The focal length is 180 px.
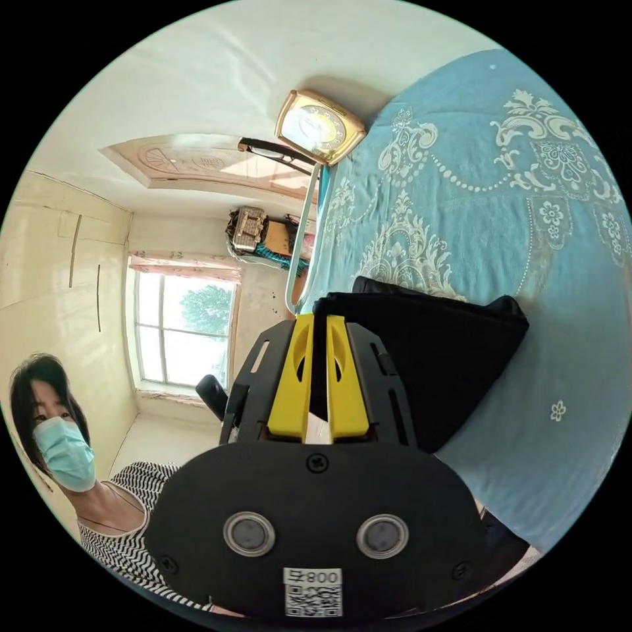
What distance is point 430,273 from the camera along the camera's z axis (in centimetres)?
34.3

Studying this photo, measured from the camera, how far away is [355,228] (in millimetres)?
652

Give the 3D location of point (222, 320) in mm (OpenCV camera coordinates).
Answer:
(-1970, -51, 3506)

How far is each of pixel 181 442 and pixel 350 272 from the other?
503.1 cm

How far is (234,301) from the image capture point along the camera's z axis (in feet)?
10.972

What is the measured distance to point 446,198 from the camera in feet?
0.949

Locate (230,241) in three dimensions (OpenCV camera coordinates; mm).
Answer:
(-1268, -1164, 2348)

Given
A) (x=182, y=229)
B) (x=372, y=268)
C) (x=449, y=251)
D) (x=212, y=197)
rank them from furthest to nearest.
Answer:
(x=182, y=229) > (x=212, y=197) > (x=372, y=268) > (x=449, y=251)

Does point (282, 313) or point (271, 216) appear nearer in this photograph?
point (271, 216)

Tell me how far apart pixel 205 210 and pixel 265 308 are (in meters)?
2.123

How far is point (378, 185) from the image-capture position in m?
0.519

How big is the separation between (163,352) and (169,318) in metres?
0.869

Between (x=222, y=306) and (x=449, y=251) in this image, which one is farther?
(x=222, y=306)

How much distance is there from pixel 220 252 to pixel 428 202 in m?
3.427

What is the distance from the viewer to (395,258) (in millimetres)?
447

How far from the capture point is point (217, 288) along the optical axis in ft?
10.743

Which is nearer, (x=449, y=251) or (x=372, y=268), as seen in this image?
(x=449, y=251)

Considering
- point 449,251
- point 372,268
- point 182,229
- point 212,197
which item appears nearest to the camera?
point 449,251

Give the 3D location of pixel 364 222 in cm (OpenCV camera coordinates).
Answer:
(16.7, -36.1, 59.6)

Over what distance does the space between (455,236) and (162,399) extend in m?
5.322

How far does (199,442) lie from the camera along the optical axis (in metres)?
3.251

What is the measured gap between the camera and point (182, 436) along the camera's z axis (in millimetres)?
3137

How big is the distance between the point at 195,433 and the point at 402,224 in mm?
5187
